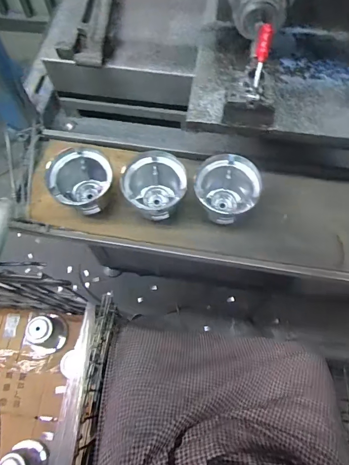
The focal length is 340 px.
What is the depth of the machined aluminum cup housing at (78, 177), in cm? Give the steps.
Endpoints: (85, 147), (85, 215)
Actual size ~ 10.5 cm
Apparent size = 215 - 147 = 68 px
Depth = focal length * actual size / apparent size = 340 * 10.5 / 68 = 52.5 cm
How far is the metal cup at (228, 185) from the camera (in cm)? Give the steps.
Endpoints: (228, 153), (228, 224)
Actual size ~ 10.6 cm
Apparent size = 224 - 153 = 71 px
Depth = focal length * actual size / apparent size = 340 * 10.6 / 71 = 50.8 cm
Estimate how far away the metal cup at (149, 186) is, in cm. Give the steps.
Endpoints: (154, 150), (154, 221)
Actual size ~ 10.7 cm
Apparent size = 221 - 150 = 71 px
Depth = focal length * actual size / apparent size = 340 * 10.7 / 71 = 51.2 cm
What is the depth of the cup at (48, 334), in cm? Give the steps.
Endpoints: (24, 334), (68, 334)
Actual size ~ 10.6 cm
Apparent size = 68 - 24 = 44 px
Depth = focal length * actual size / apparent size = 340 * 10.6 / 44 = 81.9 cm
